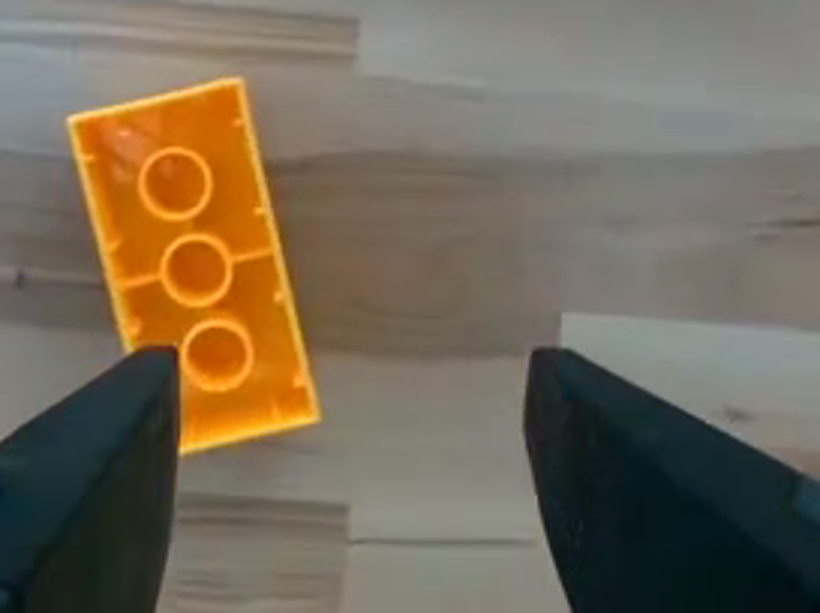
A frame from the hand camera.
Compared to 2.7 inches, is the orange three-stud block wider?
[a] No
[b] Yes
[a] No
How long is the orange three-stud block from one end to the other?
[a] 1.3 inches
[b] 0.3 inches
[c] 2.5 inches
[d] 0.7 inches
[c] 2.5 inches
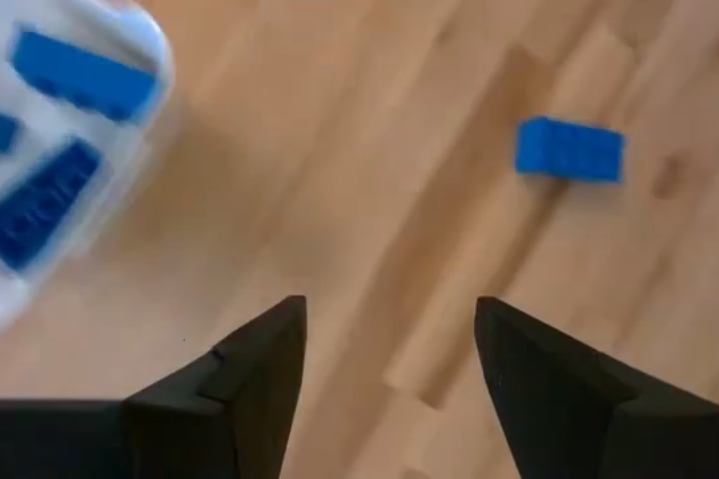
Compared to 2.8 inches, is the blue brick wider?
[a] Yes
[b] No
[b] No
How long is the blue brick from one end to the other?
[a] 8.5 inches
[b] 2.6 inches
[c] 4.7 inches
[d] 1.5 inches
[b] 2.6 inches
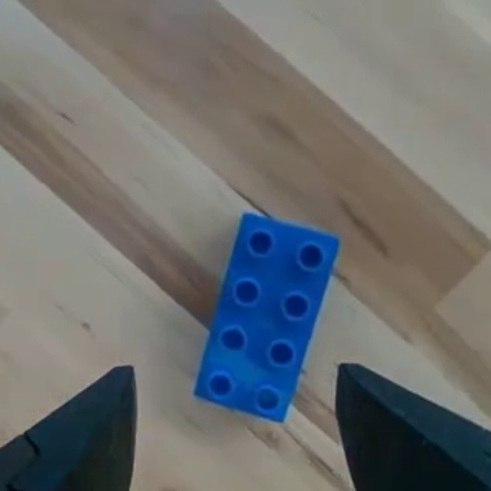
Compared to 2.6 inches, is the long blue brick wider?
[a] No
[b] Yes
[a] No
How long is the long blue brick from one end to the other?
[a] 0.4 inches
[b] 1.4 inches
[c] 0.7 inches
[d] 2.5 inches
[d] 2.5 inches
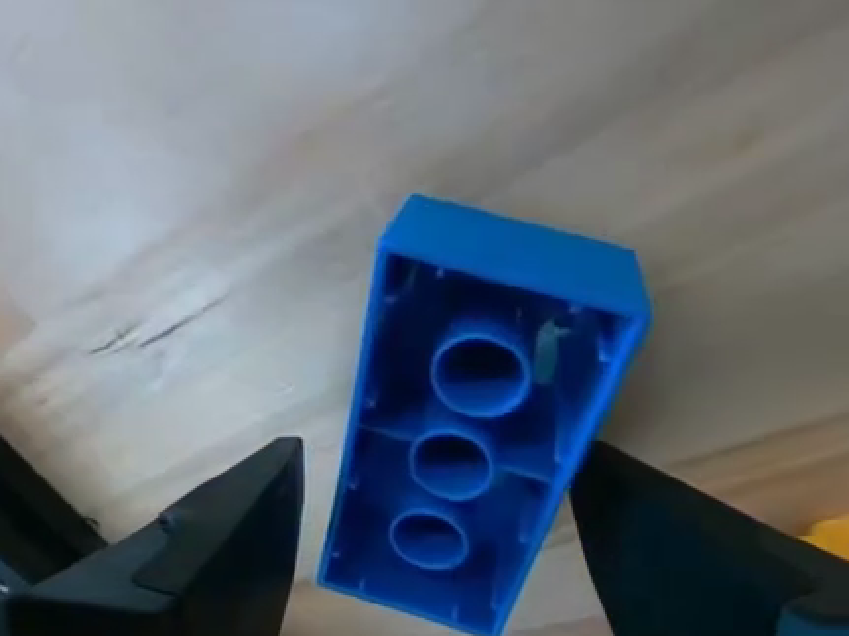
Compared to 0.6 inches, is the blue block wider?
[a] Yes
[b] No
[a] Yes
